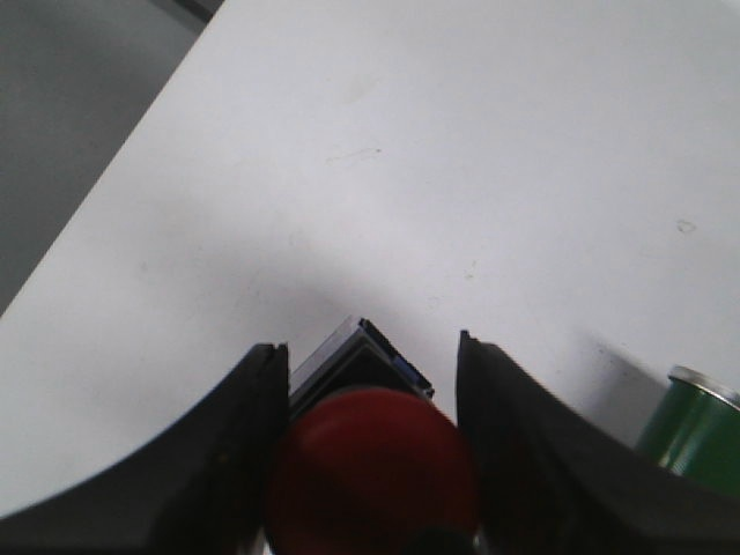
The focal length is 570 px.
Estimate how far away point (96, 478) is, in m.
0.072
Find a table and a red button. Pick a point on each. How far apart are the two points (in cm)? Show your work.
Table: pixel (461, 174), depth ≈ 25.8 cm
Red button: pixel (372, 468), depth ≈ 9.9 cm
Offset across the image ≈ 8.4 cm
Depth offset = 25.8 − 9.9 = 15.9 cm
Total distance = √(offset across the image² + depth offset²) = √(8.4² + 15.9²) = 18.0 cm
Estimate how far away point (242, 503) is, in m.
0.090
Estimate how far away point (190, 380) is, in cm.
24.1
